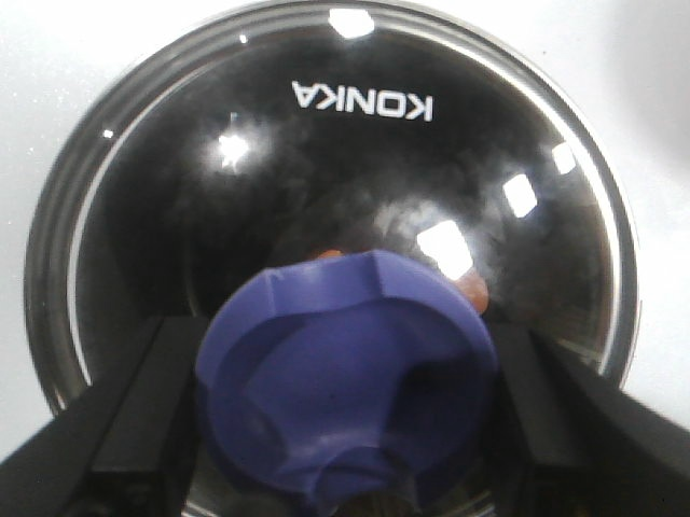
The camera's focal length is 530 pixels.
how far away is the spot at pixel <328, 111> from the camera in this shot
A. 152 mm
B. 260 mm
C. 88 mm
D. 447 mm
=> A.
how far away is the spot at pixel <203, 176> from the camera in this shot
A. 152 mm
B. 72 mm
=> A.
how far away is the spot at pixel <398, 306> from the camera in this shot
A. 87 mm
B. 137 mm
=> A.
how far away is the spot at pixel <236, 317> from the camera in this shot
A. 173 mm
B. 86 mm
=> B.
how far away is the spot at pixel <256, 466> from the camera in this shot
A. 89 mm
B. 230 mm
C. 143 mm
D. 369 mm
=> A.
how far away is the spot at pixel <372, 109> from the camera in this shot
A. 75 mm
B. 152 mm
=> B.
Range to the spot at pixel <436, 466>?
A. 162 mm
B. 513 mm
C. 91 mm
D. 288 mm
=> C.
